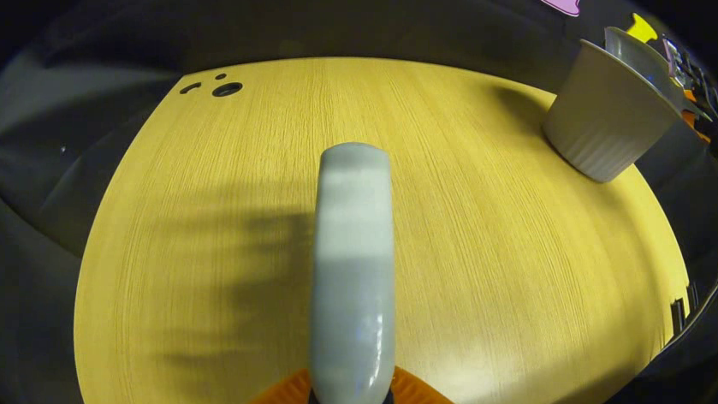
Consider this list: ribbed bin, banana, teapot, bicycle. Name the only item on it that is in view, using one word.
Bin
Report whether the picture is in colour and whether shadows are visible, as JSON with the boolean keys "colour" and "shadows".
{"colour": true, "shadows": true}
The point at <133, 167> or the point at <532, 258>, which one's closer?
The nearer one is the point at <532, 258>.
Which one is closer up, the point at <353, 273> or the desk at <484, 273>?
The point at <353, 273> is nearer.
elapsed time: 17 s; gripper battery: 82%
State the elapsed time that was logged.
17 s
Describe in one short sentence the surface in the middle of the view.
It is a flat, yellowish surface with a wood-grain pattern.
